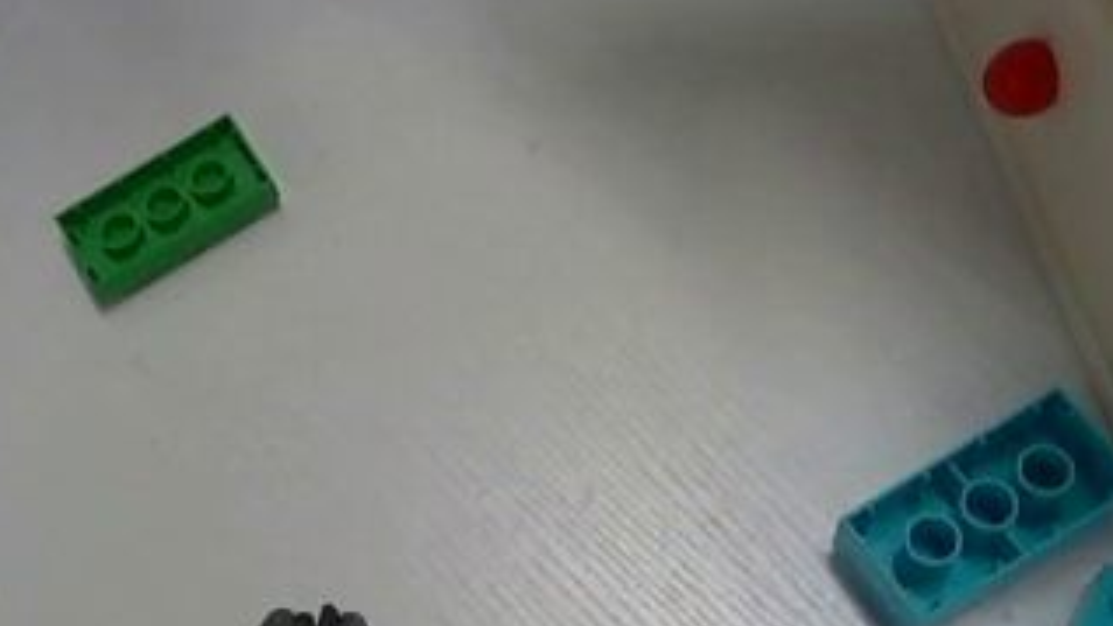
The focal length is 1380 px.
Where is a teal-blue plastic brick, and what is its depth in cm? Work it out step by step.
Pixel: (1041, 480)
Endpoints: (856, 592), (1108, 441)
Size in pixels = sqrt((1108 - 856)^2 + (592 - 441)^2) = 294 px
True size ≈ 6.8 cm
Depth = focal length * true size / size in pixels = 1380 * 6.8 / 294 = 31.9 cm
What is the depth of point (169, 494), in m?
0.40
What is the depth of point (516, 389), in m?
0.39
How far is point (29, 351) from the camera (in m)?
0.42
